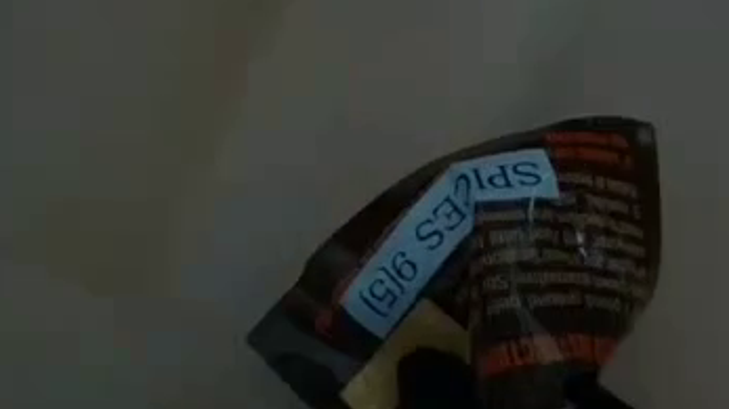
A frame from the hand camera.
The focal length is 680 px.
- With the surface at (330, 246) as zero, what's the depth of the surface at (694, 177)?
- 0.9 inches
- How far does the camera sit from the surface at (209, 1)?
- 5.3 inches
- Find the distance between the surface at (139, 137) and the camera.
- 5.1 inches
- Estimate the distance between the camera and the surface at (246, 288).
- 4.9 inches
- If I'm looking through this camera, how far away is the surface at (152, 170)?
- 5.1 inches
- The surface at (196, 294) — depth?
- 4.9 inches
